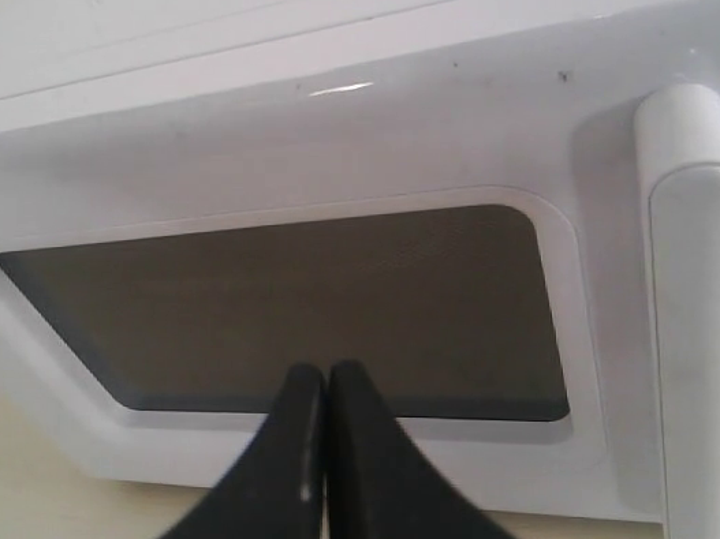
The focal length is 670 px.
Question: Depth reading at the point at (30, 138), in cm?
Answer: 21.3 centimeters

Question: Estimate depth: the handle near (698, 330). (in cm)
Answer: 16.8 centimeters

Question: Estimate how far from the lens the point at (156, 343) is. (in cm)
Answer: 31.0 centimeters

